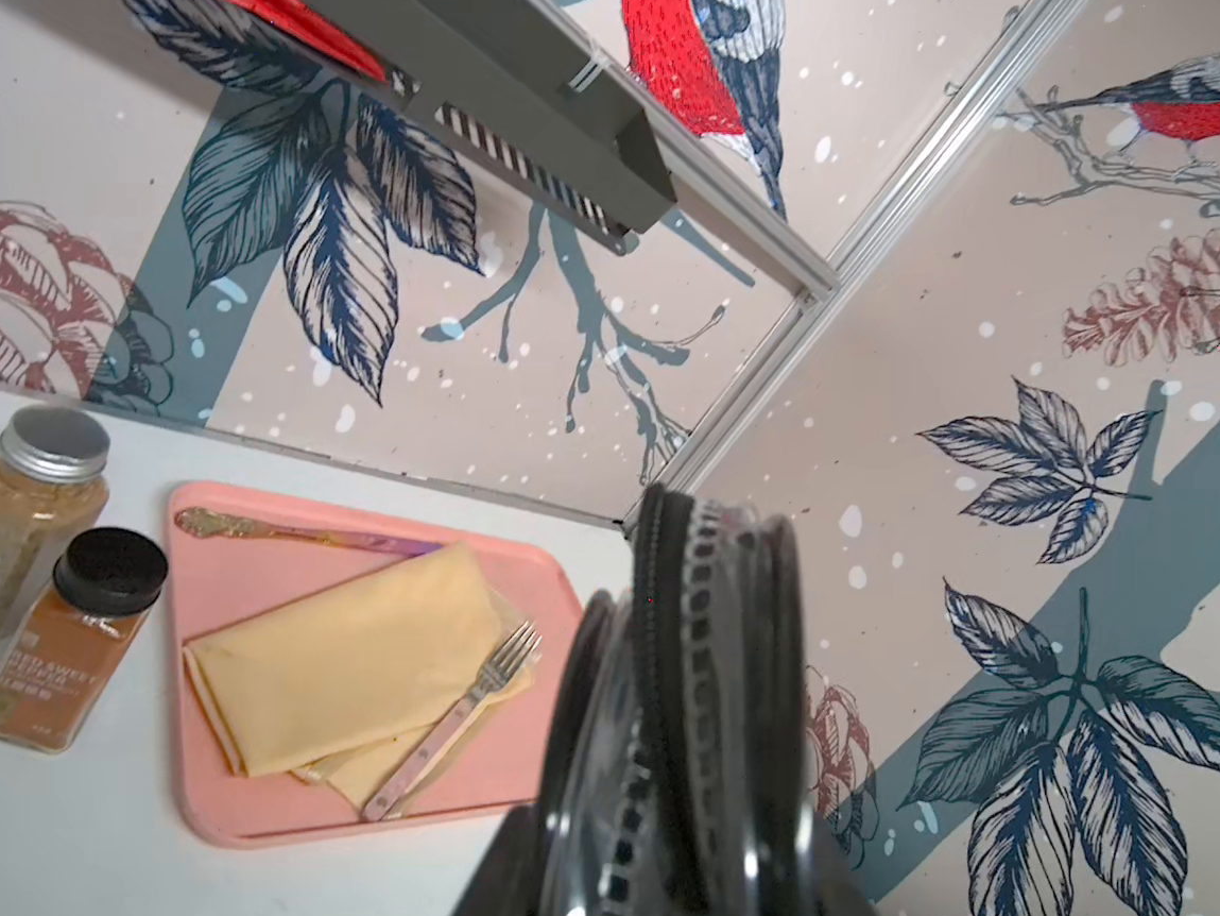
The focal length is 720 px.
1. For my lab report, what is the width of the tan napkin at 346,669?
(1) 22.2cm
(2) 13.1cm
2
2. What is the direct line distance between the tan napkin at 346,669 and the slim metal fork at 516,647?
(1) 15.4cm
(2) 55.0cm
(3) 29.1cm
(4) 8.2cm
1
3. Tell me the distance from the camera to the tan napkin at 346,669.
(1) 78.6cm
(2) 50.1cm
2
